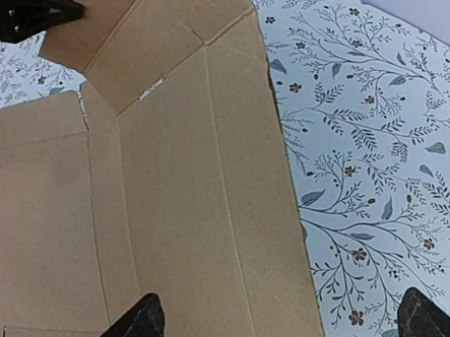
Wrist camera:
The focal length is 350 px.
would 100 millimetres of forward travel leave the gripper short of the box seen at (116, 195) Yep
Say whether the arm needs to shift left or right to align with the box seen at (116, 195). That's left.
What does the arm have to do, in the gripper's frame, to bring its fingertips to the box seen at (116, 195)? It's 184 millimetres left, 130 millimetres down and 240 millimetres forward in the gripper's frame.
